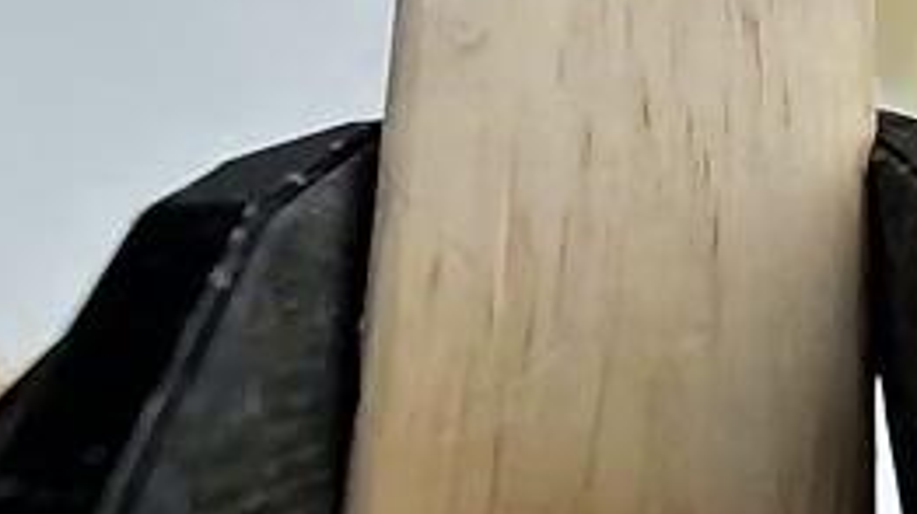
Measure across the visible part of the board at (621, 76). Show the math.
Actual span ≈ 4.0 cm
Endpoints: (393, 76), (869, 76)
Apparent span = 869 - 393 = 476 px
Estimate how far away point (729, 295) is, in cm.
8.3
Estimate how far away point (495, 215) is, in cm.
8.4
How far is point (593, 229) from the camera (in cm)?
8.4
